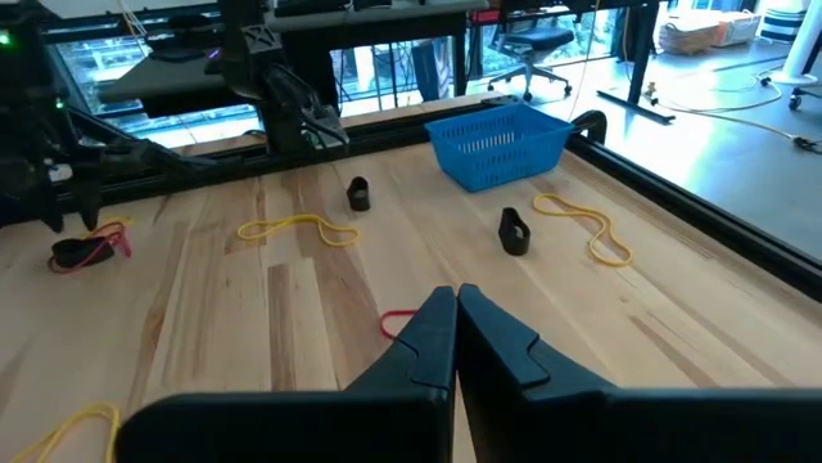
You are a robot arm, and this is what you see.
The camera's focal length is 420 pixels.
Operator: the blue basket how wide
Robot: Around 16.2 cm
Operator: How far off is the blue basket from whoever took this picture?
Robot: Around 46.3 cm
